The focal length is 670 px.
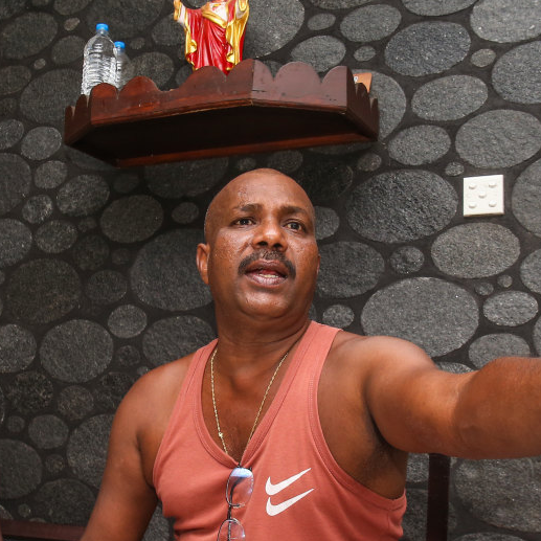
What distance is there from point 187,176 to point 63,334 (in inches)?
26.4

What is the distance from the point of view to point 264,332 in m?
1.32

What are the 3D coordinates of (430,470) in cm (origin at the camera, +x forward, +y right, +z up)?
(126, 30, -38)

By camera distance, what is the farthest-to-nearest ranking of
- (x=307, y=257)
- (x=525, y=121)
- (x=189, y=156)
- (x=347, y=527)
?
1. (x=189, y=156)
2. (x=525, y=121)
3. (x=307, y=257)
4. (x=347, y=527)

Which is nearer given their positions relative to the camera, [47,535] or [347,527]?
[347,527]

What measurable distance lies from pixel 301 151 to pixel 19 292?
1107 millimetres

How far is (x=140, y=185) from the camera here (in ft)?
7.43

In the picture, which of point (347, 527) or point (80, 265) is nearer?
point (347, 527)

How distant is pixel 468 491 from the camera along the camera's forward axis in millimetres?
1653

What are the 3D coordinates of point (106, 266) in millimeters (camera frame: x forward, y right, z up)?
(2236, -547, 14)

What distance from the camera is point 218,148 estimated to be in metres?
2.15

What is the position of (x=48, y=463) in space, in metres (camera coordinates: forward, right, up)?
(2.16, -0.71, -0.62)

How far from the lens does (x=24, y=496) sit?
7.15 ft

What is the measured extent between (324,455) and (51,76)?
1.96m

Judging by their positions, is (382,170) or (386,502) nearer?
(386,502)

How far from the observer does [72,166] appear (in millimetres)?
2378

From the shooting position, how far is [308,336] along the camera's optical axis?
4.28 ft

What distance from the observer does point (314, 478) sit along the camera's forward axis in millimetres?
1105

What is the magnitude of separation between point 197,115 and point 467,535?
4.28 ft

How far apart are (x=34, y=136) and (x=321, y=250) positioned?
1.22m

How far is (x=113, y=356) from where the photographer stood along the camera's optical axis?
215 cm

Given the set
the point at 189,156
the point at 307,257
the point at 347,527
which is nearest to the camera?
the point at 347,527

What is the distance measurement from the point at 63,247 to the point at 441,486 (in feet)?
5.13
